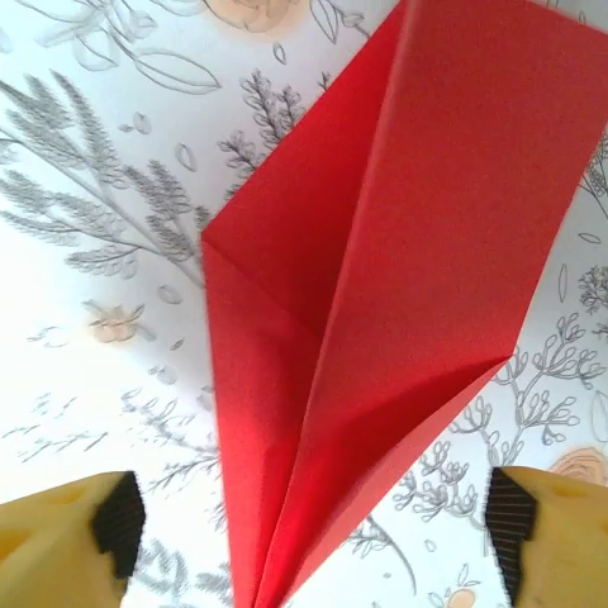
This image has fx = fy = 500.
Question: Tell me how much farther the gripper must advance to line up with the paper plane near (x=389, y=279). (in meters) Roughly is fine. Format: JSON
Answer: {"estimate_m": 0.06}

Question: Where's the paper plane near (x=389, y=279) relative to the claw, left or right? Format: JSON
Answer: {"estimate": "right"}

